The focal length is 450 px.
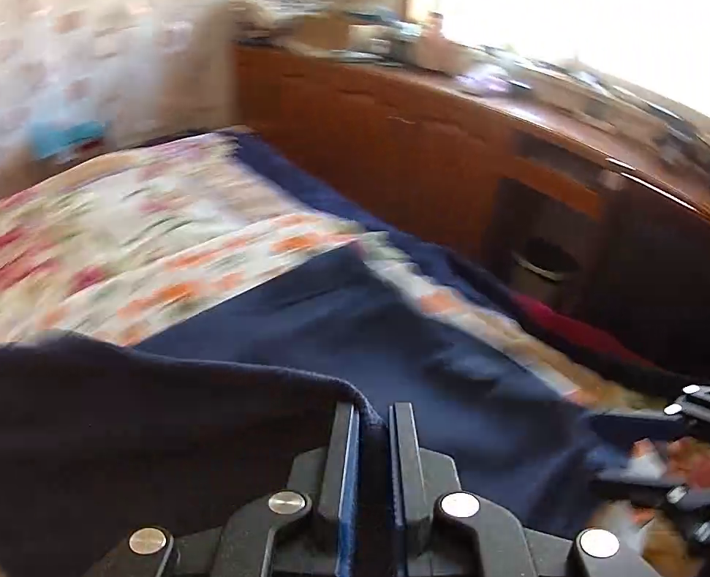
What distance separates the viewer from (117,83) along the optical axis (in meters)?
1.657

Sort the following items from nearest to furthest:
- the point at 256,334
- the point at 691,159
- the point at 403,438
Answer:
the point at 403,438 → the point at 256,334 → the point at 691,159

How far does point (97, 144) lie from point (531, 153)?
5.464ft

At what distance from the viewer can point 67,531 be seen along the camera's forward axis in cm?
20.1

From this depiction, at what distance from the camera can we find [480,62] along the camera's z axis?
1.483 metres

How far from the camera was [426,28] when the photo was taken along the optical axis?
5.057 ft

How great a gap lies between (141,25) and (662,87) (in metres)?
2.087

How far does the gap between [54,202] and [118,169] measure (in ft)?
0.775

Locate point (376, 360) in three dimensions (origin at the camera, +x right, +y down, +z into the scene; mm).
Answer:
(16, 55, 340)

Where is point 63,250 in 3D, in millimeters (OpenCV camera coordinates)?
(-657, -91, 864)

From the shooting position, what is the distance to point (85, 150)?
62.03 inches

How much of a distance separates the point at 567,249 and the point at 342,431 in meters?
1.572

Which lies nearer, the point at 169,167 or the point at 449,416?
the point at 449,416

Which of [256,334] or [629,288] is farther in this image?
[629,288]

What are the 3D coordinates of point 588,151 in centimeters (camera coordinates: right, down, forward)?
(62.6, -37.6, 106.4)

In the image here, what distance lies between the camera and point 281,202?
109.6 centimetres

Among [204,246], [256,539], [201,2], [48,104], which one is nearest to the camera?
[256,539]

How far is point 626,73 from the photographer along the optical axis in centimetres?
126.0

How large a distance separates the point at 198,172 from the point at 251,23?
3.662 feet

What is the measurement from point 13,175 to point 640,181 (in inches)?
84.85

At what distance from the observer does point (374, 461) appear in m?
0.117

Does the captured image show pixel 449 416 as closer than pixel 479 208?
Yes

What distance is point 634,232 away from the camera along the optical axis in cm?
64.8
